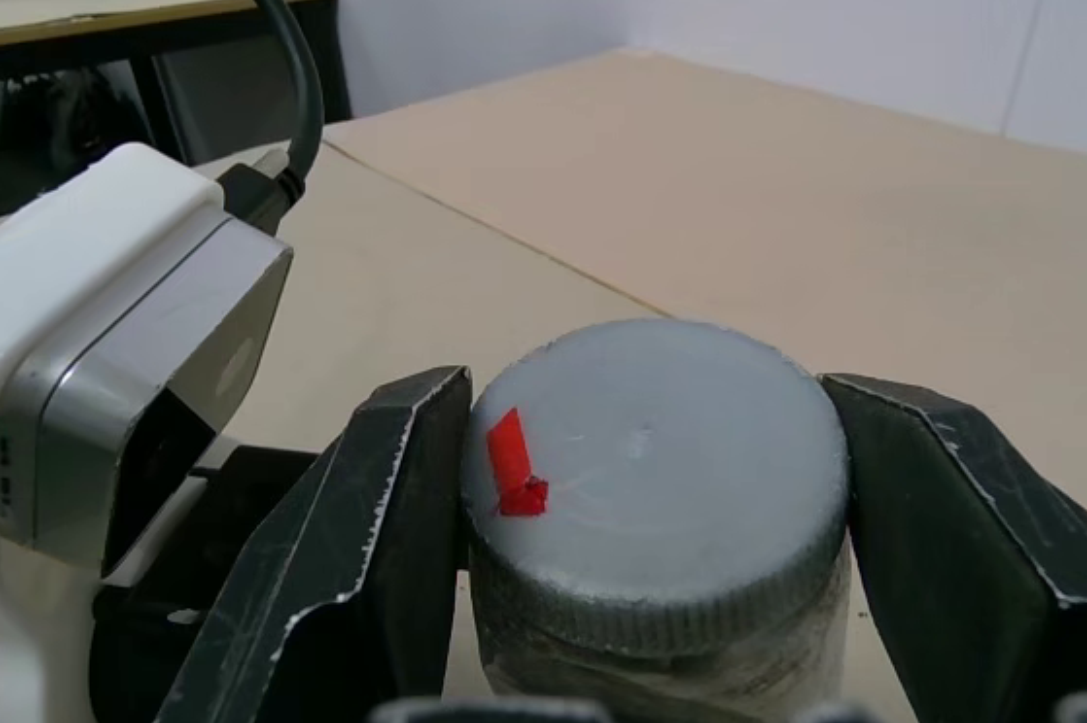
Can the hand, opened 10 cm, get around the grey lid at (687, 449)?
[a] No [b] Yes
b
